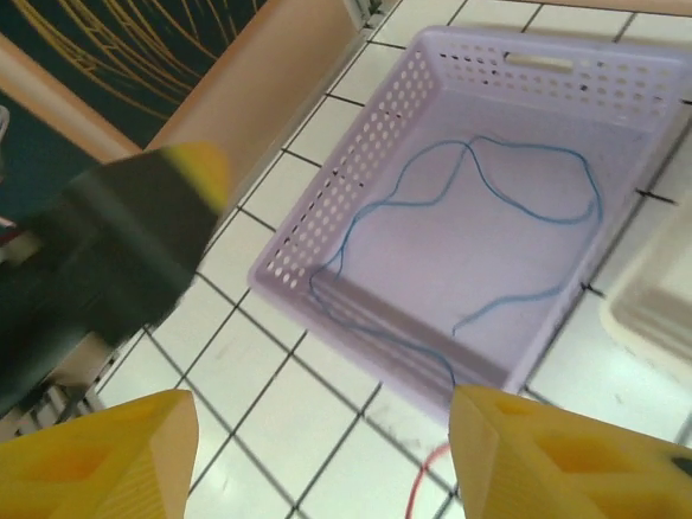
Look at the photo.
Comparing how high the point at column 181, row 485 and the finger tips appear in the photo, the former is lower.
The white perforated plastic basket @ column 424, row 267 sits 38.3 centimeters from the gripper's fingertips.
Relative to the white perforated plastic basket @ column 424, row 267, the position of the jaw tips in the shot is lower.
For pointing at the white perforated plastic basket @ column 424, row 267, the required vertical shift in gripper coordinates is down.
